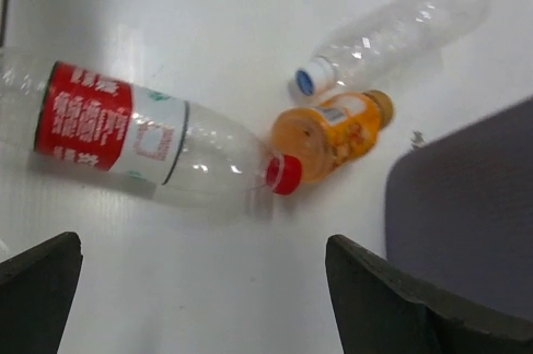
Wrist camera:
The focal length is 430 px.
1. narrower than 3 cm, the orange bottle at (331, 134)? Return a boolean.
False
